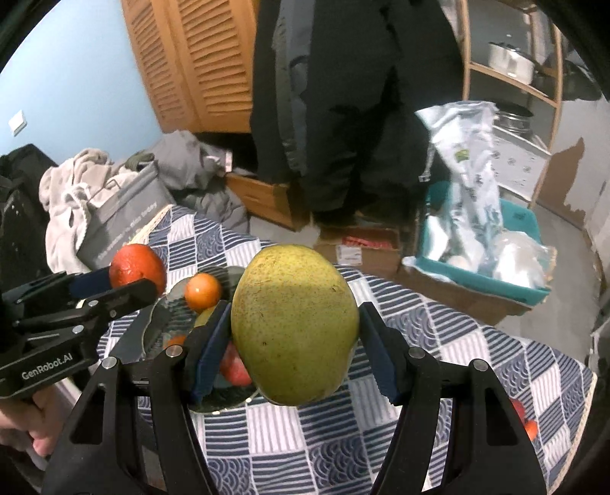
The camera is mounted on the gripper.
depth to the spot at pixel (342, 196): 55 cm
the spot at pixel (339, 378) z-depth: 10 cm
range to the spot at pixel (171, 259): 48 cm
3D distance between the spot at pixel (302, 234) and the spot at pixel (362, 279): 62 cm
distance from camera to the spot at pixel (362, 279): 35 cm
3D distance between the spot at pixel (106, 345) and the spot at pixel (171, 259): 25 cm
